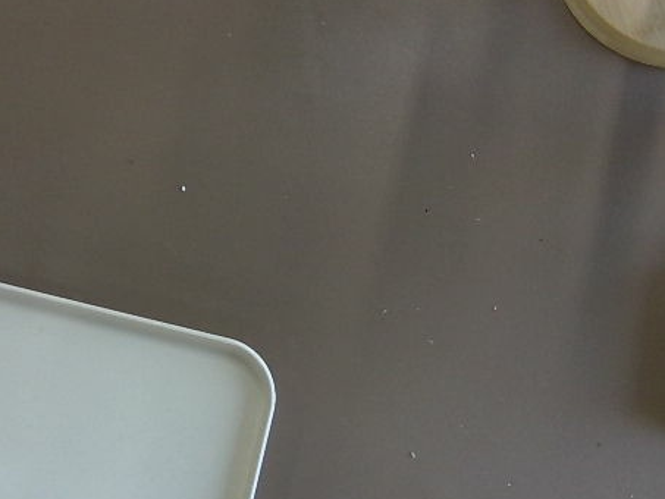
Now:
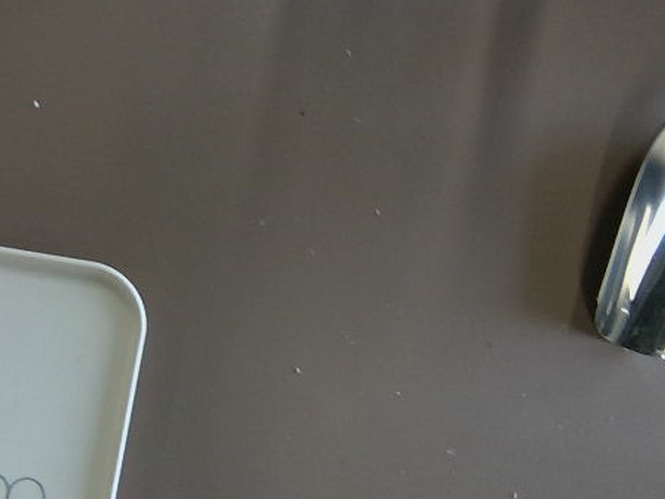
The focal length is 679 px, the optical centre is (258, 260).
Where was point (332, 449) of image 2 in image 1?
out of view
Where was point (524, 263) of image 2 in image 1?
[637, 366]
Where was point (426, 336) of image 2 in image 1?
[538, 430]
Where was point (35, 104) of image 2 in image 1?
[182, 189]
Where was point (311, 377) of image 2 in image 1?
[425, 461]
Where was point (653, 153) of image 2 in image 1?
out of view
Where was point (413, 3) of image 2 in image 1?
[537, 114]
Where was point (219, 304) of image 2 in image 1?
[341, 385]
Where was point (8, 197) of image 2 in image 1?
[154, 273]
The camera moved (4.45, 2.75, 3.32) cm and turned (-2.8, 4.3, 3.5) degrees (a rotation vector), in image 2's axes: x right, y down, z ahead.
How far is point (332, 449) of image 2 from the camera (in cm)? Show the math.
Same point in image 1: out of view, so can't triangulate
Depth ≈ 37.3 cm
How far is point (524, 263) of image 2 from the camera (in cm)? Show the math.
Same point in image 1: (637, 366)
Lens distortion: small
Without the rotation = (637, 366) rotated by (2.8, -4.3, -3.5) degrees = (575, 308)
Shift in x = 575 - 524 = 51 px
Pixels from centre = 575 - 258 = 317 px
Depth = (focal length · move right - pixels from centre · move ahead) / shift = (679 · 4.45 - 317 · 3.32) / 51 = (3021.55 - 1052.44) / 51 = 1969.11 / 51 = 38.6 cm
